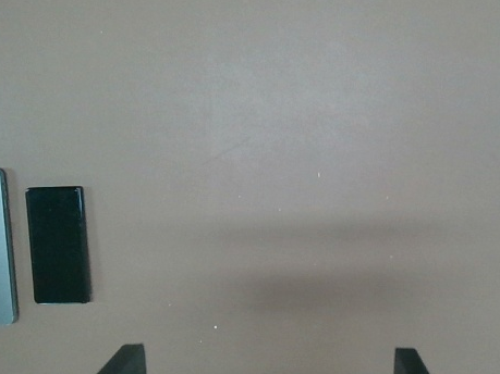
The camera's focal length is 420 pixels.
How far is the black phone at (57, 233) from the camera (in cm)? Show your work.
True size ≈ 15.5 cm
Edge pixels: (54, 187), (63, 302)
Size in the image = sqrt((63 - 54)^2 + (302 - 187)^2) = 115 px
Distance = focal length * true size / size in the image = 420 * 15.5 / 115 = 56.6 cm
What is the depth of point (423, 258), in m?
0.568
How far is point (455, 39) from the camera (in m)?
0.538
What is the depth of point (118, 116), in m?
0.544
